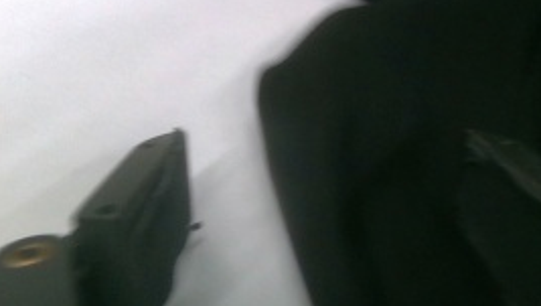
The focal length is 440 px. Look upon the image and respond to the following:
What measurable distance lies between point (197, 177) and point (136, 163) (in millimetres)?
40

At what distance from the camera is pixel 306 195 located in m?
0.097

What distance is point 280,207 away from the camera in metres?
0.102

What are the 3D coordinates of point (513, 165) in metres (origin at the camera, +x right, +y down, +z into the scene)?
(0.046, 0.002, 0.081)

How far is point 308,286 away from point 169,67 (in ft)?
0.253

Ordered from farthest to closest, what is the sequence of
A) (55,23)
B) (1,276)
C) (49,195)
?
(55,23)
(49,195)
(1,276)

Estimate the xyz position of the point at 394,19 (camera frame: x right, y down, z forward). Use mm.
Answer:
(38, -41, 133)

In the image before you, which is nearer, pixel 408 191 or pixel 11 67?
pixel 408 191

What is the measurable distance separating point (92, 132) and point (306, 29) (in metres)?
0.069

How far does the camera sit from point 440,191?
0.102 meters

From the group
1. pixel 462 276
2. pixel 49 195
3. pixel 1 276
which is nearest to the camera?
pixel 1 276

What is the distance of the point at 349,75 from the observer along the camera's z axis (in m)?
0.119

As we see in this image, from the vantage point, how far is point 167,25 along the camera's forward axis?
5.49 inches

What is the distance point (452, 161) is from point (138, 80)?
9.0 cm

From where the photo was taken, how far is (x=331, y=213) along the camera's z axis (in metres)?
0.096

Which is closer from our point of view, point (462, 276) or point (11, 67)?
point (462, 276)

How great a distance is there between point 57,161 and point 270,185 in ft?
0.191

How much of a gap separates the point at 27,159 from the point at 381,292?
95 millimetres

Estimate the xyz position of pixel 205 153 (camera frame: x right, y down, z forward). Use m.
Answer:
(-0.018, 0.000, 0.122)

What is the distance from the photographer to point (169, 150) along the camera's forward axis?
8.4 centimetres

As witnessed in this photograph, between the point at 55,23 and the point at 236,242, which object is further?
the point at 55,23

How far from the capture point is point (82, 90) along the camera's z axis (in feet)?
0.418

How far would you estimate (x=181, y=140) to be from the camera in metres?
0.090
